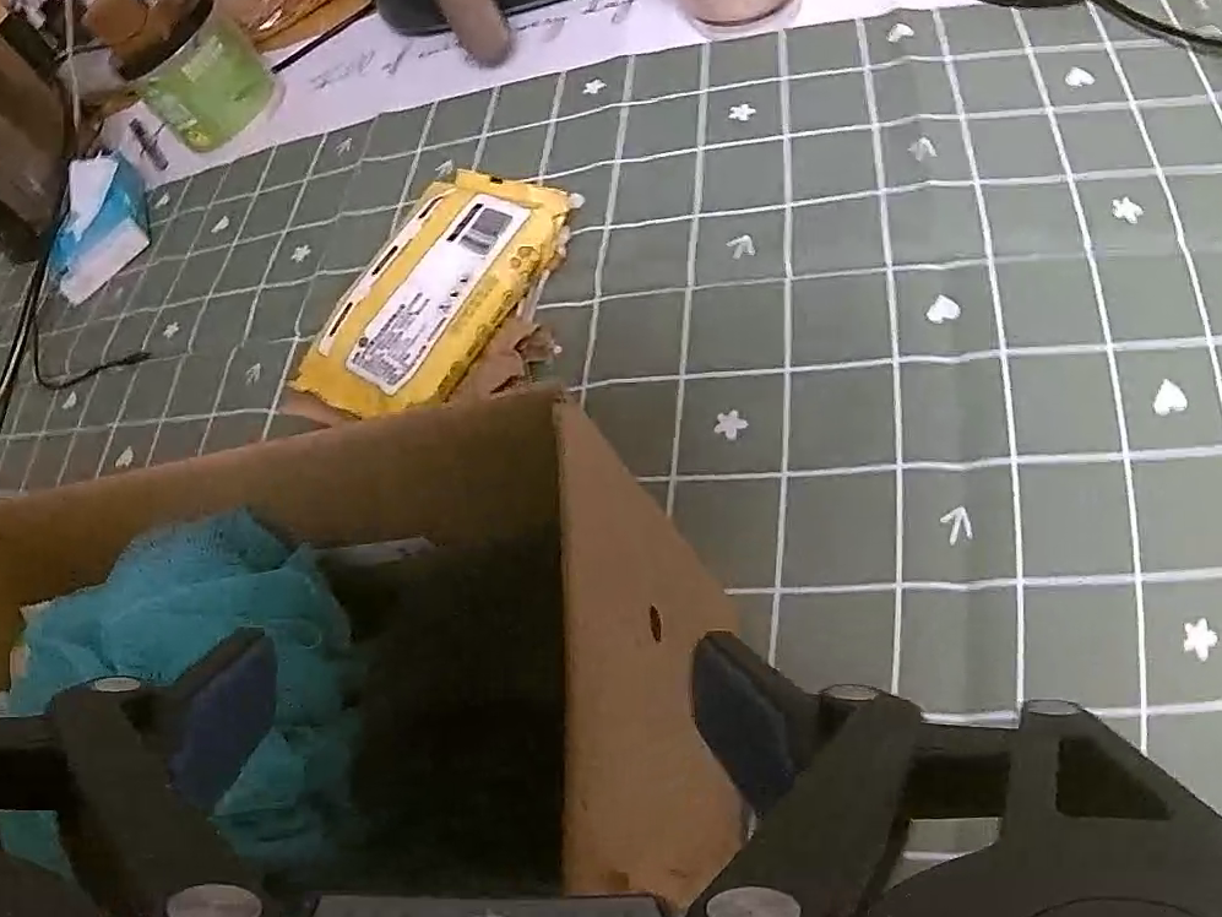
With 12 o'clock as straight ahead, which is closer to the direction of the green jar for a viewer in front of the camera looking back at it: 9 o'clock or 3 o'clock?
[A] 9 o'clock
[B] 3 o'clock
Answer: B
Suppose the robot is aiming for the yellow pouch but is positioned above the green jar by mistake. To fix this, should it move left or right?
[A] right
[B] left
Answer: A
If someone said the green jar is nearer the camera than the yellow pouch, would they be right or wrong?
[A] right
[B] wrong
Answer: B
